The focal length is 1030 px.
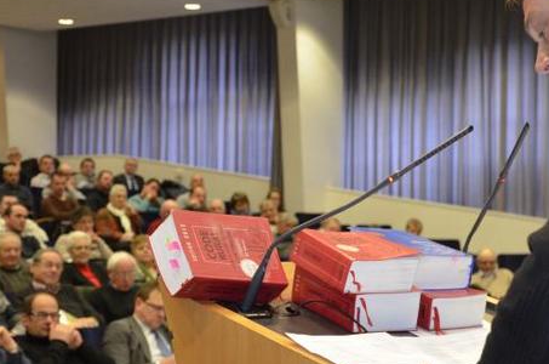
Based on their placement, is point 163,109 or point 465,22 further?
point 163,109

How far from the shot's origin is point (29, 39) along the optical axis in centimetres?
1574

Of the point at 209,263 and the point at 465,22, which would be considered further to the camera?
the point at 465,22

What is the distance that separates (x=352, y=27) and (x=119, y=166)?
4485 mm

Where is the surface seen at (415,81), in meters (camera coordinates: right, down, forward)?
(1.67, -1.19, 12.22)

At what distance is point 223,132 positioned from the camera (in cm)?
1433

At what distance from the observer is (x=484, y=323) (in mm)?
1841

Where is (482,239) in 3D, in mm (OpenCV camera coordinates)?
(2268, 626, 11143)

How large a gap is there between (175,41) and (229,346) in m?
13.5

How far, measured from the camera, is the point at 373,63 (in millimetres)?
12526

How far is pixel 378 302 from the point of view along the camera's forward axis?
171cm

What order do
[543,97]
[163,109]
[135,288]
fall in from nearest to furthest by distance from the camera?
[135,288], [543,97], [163,109]

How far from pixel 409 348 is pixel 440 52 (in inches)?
422

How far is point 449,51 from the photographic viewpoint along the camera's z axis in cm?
1195

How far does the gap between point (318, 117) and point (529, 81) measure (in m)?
2.53

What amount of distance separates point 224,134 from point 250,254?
40.6ft

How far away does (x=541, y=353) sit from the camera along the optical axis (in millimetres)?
1076

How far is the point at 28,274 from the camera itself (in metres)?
6.92

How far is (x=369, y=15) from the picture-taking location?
12490 millimetres

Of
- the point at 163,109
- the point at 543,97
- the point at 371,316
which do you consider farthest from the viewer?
the point at 163,109

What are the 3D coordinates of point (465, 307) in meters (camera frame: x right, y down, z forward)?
(0.33, 0.22, 1.78)

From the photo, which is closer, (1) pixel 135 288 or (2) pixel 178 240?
(2) pixel 178 240

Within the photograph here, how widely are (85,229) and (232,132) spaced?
5.69 metres
